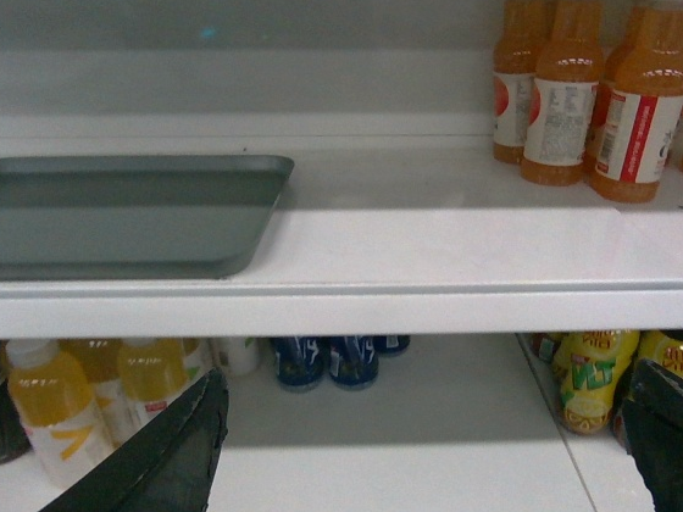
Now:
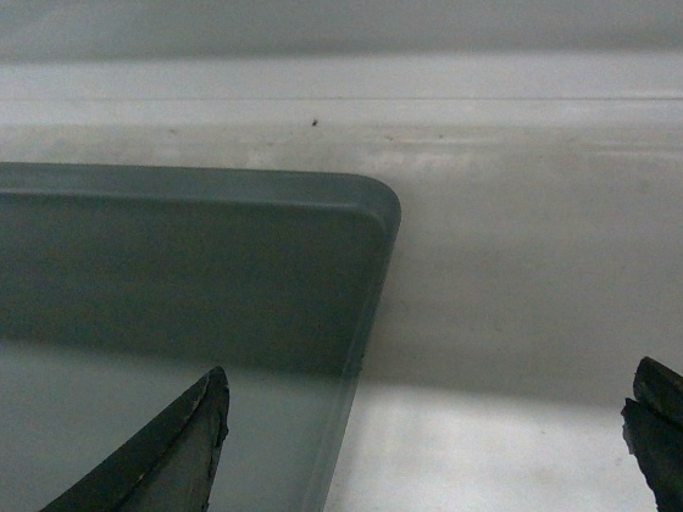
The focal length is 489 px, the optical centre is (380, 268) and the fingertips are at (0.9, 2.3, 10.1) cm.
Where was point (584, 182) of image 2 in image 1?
[378, 163]
